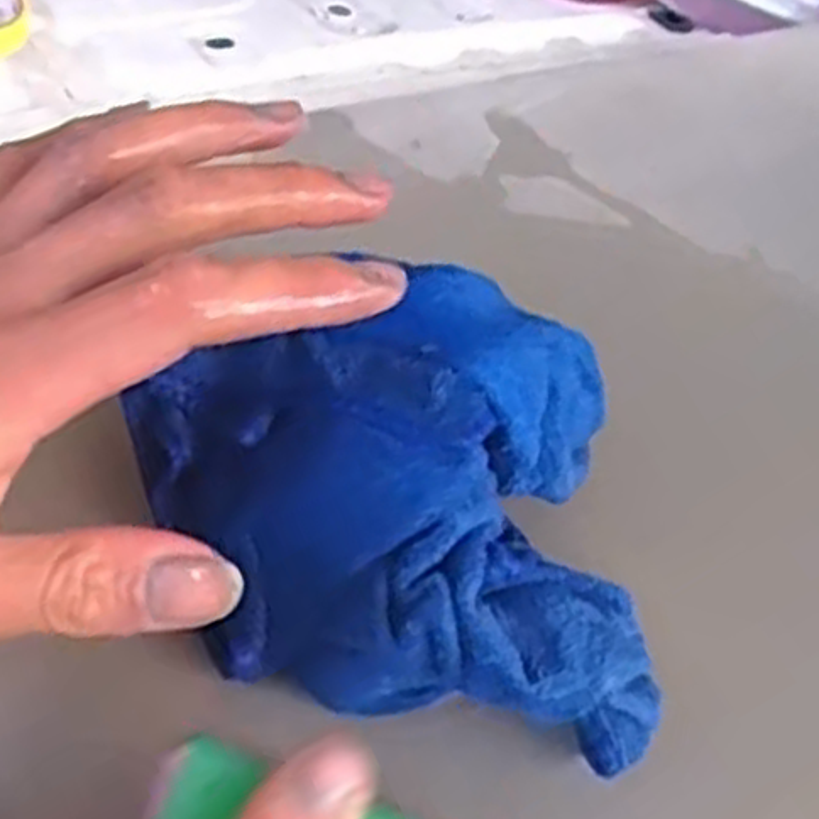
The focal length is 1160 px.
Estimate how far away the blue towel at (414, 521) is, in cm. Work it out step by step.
Edges: (124, 416), (604, 416)
Physical span ≈ 11.2 cm
Apparent span = 604 - 124 = 480 px
Distance = focal length · physical span / apparent span = 1160 · 11.2 / 480 = 27.1 cm
